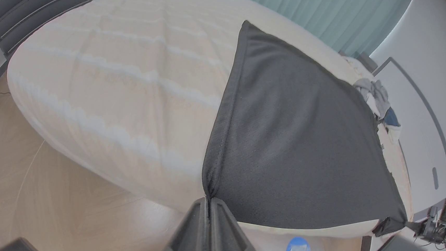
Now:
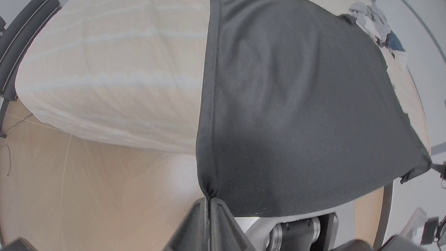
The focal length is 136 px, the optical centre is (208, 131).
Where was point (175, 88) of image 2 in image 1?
[157, 165]
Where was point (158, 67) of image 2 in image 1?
[144, 130]
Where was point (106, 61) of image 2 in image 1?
[90, 95]
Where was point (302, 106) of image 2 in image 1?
[298, 209]
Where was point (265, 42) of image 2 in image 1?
[276, 127]
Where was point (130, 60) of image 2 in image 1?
[115, 107]
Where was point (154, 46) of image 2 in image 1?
[148, 98]
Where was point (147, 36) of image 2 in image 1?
[145, 82]
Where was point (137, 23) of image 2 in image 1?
[140, 59]
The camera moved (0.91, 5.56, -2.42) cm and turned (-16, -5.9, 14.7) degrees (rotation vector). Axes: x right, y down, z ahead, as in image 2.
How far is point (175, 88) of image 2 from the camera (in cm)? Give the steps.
Match in image 1: (157, 165)
Lens distortion: small
Corrected for the turn = (157, 165) rotated by (16, 5.9, -14.7) degrees = (179, 136)
Disparity in y = 136 − 88 = 48 px
Pixels from centre = 136 − 131 = 5 px
Depth = (focal length × move down − pixels from centre × move ahead) / disparity = (136 × 5.56 − 5 × (-2.42)) / 48 = (756.16 − (-12.1)) / 48 = 768.26 / 48 = 16.0 cm
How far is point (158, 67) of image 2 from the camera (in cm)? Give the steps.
Match in image 1: (144, 130)
Lens distortion: too large to triangulate
Estimated depth ≈ 14.8 cm
